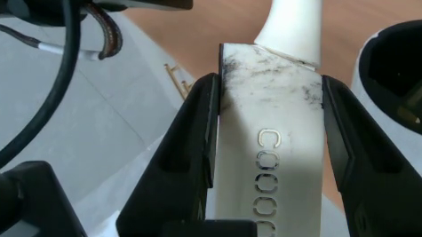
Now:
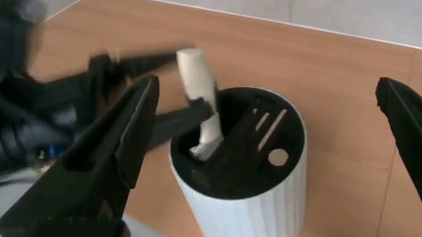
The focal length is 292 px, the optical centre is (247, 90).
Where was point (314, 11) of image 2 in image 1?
out of view
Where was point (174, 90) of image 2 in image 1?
hidden
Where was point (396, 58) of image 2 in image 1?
out of view
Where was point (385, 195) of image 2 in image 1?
out of view
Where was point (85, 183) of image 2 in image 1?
on the gripper
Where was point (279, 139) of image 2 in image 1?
out of view
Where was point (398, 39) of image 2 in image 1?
out of view
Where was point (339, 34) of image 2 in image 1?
out of view
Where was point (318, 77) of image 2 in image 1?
out of view
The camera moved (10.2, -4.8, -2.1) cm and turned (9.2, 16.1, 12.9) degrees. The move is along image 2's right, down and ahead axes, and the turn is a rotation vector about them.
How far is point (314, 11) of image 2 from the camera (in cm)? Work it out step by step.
Match in image 1: out of view, so can't triangulate
Estimated depth: about 76.2 cm
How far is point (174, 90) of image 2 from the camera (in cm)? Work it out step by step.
Match in image 1: hidden, so can't triangulate
Estimated depth: about 66.1 cm
